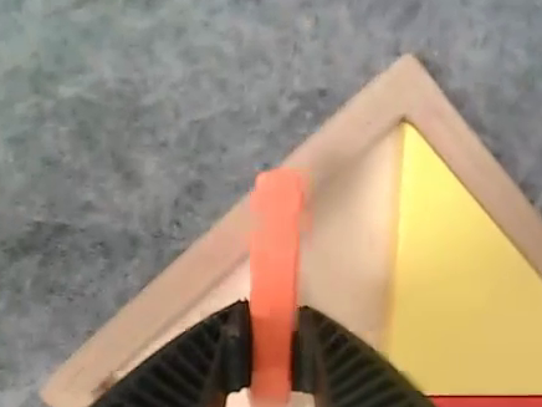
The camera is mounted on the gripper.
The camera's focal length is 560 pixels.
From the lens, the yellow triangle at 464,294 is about 0.145 m away.
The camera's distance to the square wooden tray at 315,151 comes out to 0.139 m.
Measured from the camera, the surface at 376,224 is 0.146 m away.
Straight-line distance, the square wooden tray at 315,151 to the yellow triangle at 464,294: 0.054 m.
